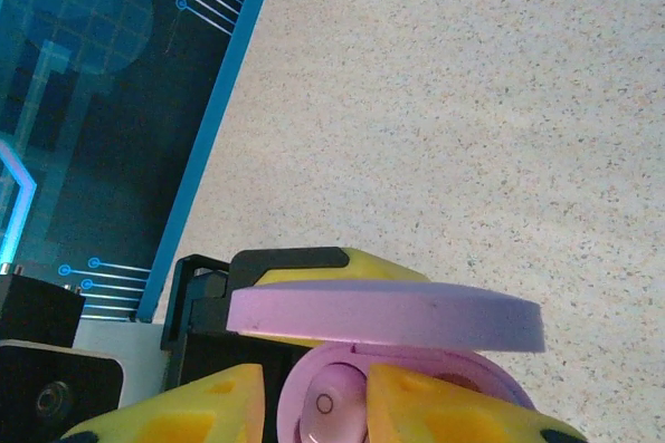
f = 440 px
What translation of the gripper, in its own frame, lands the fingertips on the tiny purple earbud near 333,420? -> From the current fingertip position, the tiny purple earbud near 333,420 is reached by moving 0.4 centimetres right, 1.2 centimetres down and 0.1 centimetres forward.
